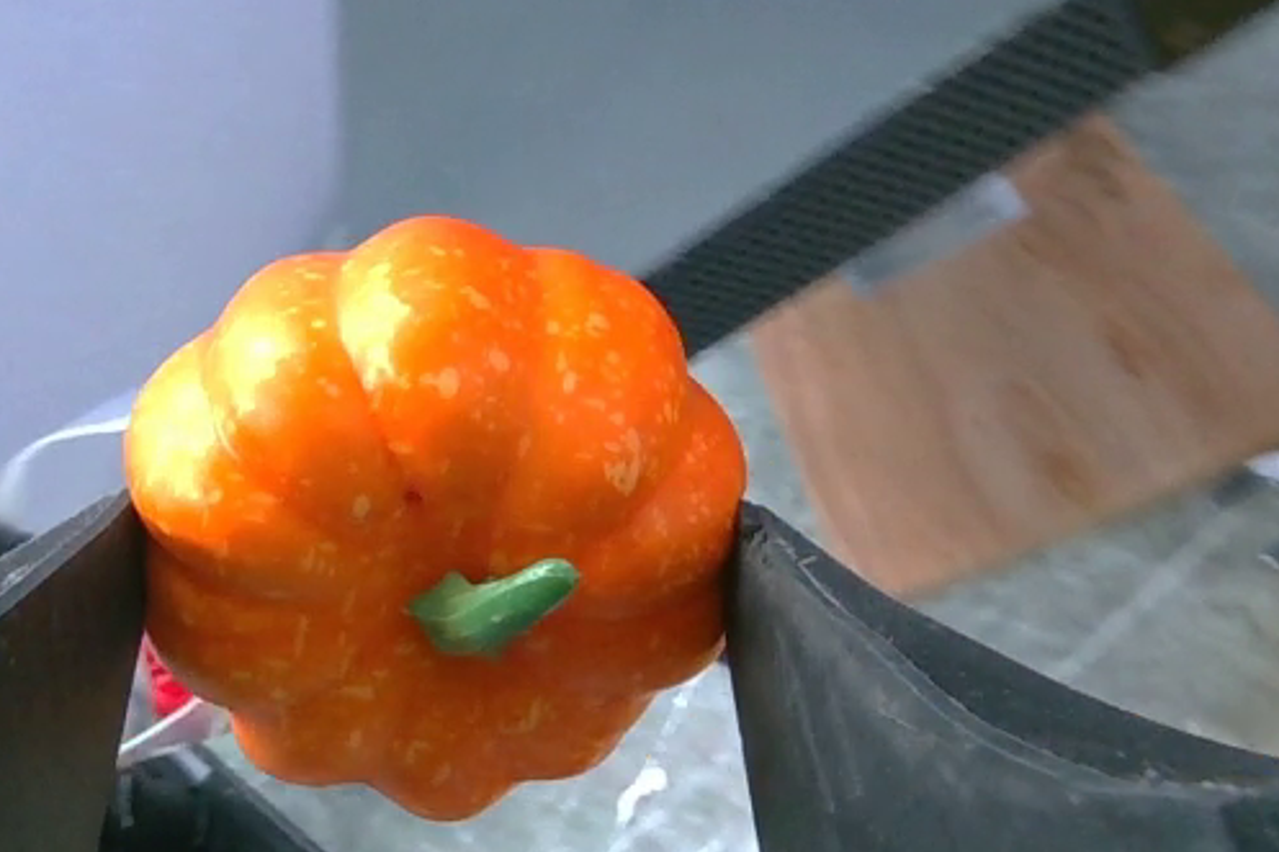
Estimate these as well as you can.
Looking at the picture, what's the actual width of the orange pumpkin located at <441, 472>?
Approx. 7.0 cm.

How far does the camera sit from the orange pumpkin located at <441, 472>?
Approx. 11.8 cm.

